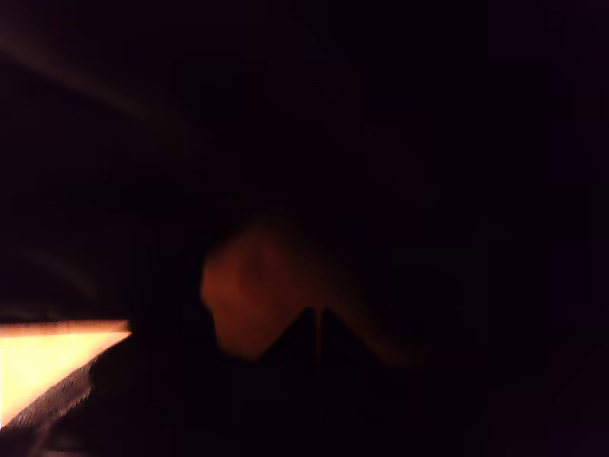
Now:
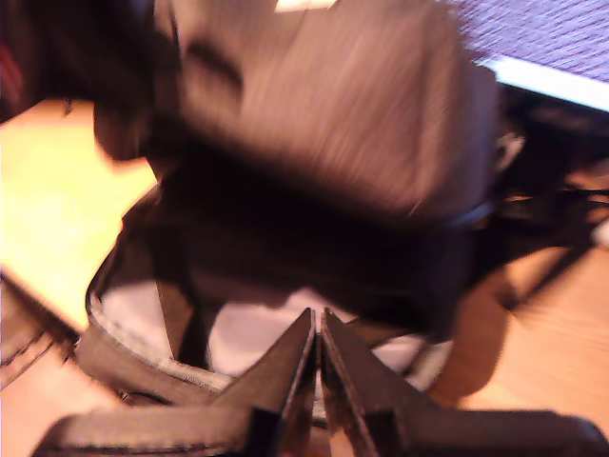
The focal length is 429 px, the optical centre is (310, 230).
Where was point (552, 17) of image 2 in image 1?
out of view
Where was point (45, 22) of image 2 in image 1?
moved
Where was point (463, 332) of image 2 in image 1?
out of view
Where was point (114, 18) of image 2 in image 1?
moved
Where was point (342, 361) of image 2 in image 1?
on the gripper
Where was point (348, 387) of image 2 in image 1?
on the gripper
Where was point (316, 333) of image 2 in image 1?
on the gripper
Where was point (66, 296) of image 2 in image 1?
out of view
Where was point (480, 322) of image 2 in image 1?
out of view
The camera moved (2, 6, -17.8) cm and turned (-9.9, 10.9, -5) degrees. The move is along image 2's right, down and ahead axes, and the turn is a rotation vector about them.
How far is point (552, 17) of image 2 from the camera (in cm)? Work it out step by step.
Match in image 1: out of view, so can't triangulate
Estimated depth: about 46.2 cm
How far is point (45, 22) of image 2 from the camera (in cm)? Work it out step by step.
Match in image 1: it moved, so can't triangulate
Estimated depth: about 18.4 cm
